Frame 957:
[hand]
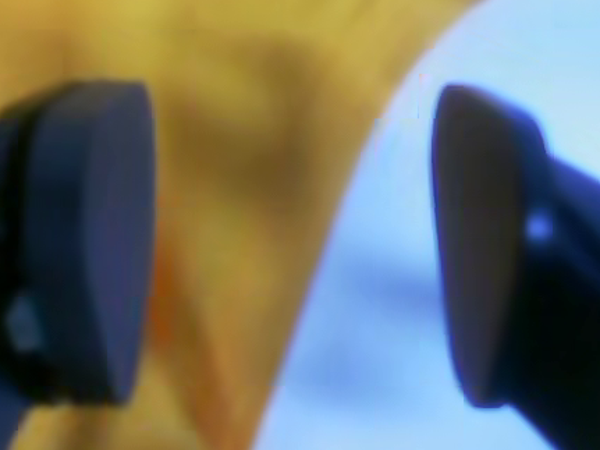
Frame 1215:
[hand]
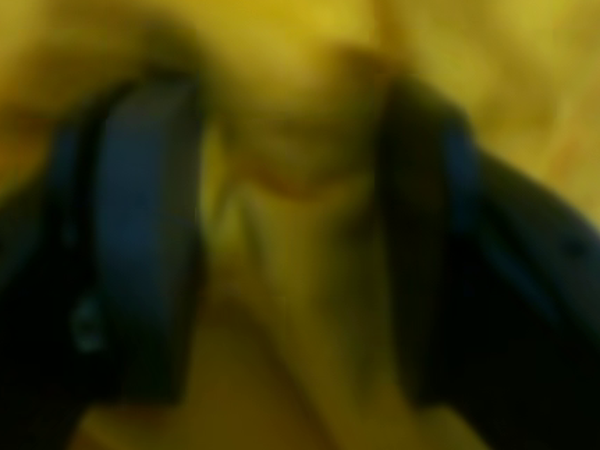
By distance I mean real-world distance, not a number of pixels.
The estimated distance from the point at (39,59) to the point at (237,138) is 1 inch.
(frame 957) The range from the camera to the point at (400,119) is 7 inches.
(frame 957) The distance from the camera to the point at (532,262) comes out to 3 inches.
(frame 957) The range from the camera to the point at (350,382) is 7 inches.
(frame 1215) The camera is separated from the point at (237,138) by 4 inches.
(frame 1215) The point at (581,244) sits 3 inches from the camera.
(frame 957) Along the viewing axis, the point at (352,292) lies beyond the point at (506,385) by 3 inches.
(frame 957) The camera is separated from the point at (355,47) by 7 inches.
